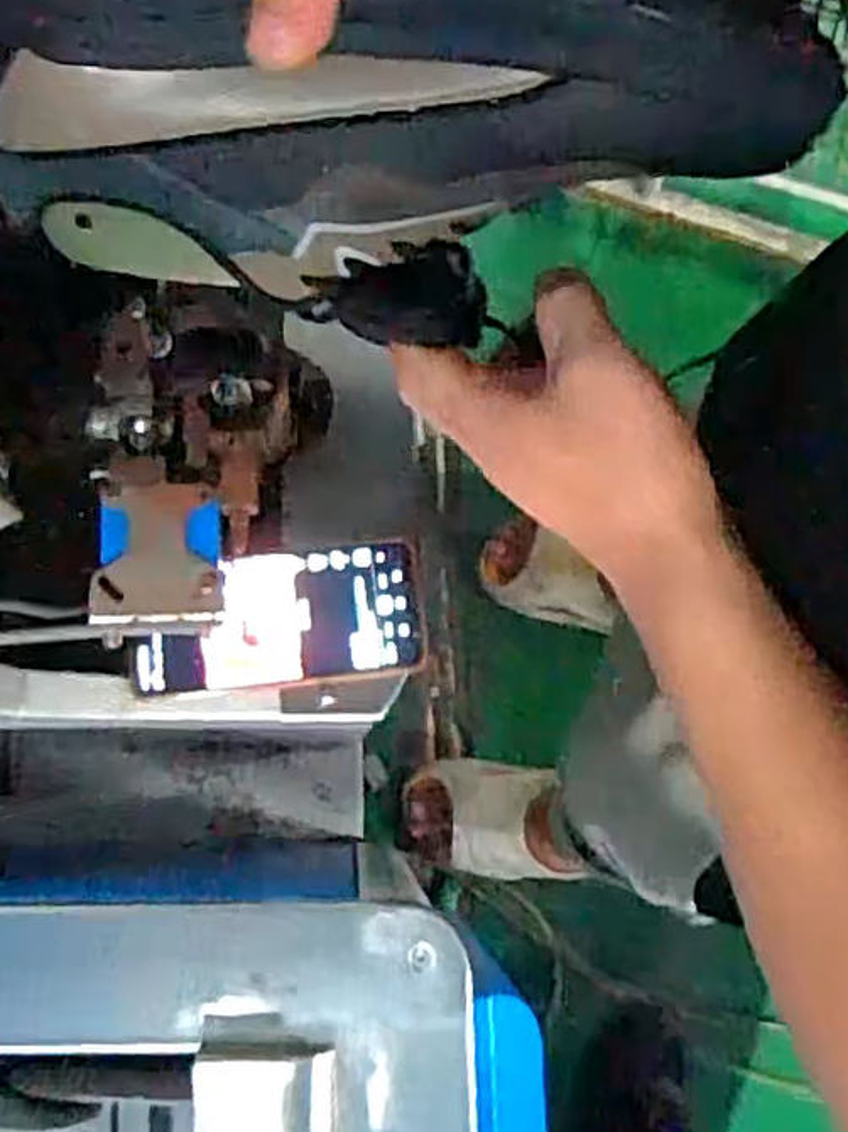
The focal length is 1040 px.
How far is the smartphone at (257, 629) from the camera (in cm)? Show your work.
Edges: (130, 643), (418, 609)
Physical size parallel to the image plane ≈ 16.7 cm
Apparent size = √((418 - 130)² + (643 - 609)²) = 290 px
Depth = focal length × physical size / apparent size = 1040 × 16.7 / 290 = 59.9 cm
